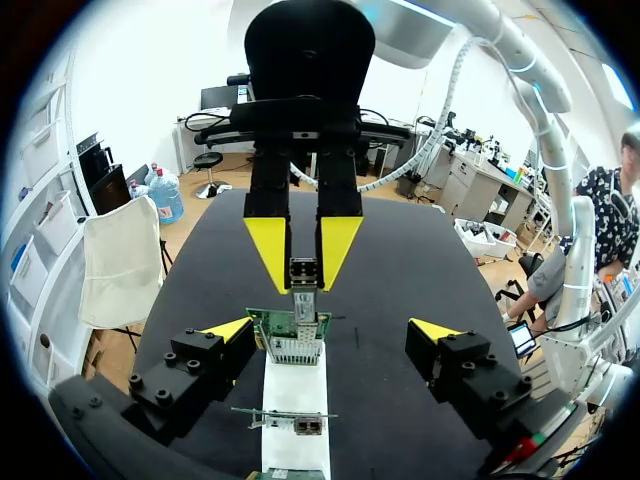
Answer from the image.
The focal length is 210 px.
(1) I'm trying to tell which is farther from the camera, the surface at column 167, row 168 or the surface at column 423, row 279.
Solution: The surface at column 167, row 168
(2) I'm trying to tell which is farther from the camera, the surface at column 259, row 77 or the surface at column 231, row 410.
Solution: The surface at column 231, row 410
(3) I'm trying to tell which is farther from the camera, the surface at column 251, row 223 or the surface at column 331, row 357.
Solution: The surface at column 331, row 357
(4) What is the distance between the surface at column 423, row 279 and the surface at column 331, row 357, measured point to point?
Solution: 24.0 centimeters
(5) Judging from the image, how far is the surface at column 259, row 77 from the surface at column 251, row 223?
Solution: 9.5 centimeters
